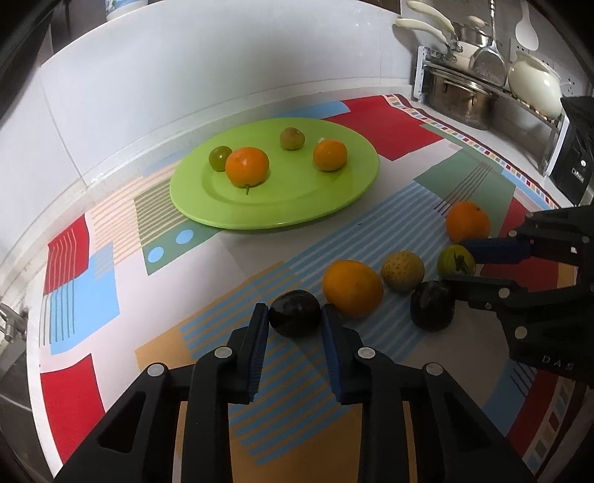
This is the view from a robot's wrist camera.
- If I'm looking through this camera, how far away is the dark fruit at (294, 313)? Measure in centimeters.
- 11 centimeters
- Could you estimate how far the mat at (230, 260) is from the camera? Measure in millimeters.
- 162 millimeters
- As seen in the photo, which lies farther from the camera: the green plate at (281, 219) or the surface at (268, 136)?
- the surface at (268, 136)
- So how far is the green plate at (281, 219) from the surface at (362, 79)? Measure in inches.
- 16 inches
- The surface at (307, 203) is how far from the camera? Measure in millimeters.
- 174 millimeters
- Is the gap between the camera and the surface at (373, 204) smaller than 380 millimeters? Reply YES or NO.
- YES
